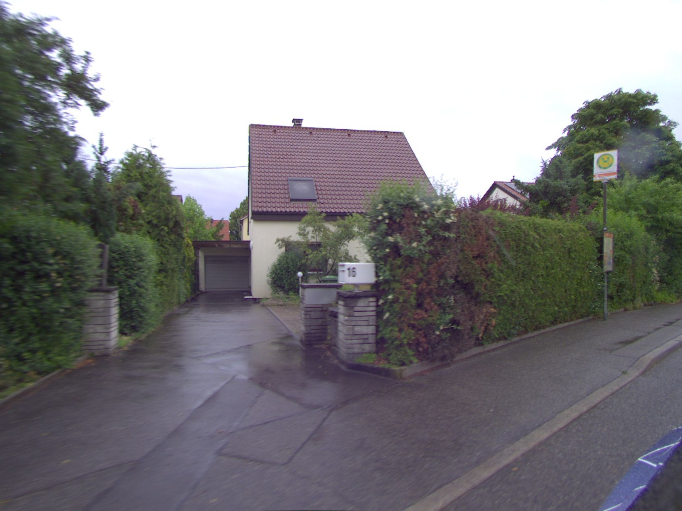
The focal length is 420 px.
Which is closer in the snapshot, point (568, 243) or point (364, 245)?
point (364, 245)

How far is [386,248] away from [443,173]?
48.1 inches

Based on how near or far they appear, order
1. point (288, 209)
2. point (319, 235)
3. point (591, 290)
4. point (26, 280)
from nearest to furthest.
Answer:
point (26, 280) < point (591, 290) < point (319, 235) < point (288, 209)

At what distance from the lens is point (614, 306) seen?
10.9m

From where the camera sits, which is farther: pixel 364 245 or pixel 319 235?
pixel 319 235

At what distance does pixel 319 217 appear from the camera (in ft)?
56.9

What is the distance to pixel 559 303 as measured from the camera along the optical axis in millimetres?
8277

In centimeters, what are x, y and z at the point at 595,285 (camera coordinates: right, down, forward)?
(531, 60, 927)

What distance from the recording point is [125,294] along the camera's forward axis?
26.3 ft

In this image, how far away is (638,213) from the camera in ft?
45.0

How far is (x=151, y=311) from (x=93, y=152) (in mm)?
4631

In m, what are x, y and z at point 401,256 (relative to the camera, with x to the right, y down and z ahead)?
(0.75, 0.02, 5.37)

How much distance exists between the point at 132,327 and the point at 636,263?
486 inches

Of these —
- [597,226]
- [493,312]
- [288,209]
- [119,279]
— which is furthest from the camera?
[288,209]

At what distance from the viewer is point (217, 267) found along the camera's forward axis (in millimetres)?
23738

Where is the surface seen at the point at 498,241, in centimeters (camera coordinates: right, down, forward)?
(231, -20, 640)

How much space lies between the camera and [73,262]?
5717 millimetres

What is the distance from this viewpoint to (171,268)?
13.3 metres

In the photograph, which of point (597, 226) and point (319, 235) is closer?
point (597, 226)

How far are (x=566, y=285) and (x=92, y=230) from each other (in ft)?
28.2

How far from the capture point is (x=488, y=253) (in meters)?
6.13

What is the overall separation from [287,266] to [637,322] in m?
11.1

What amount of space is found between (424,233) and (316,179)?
1547 centimetres
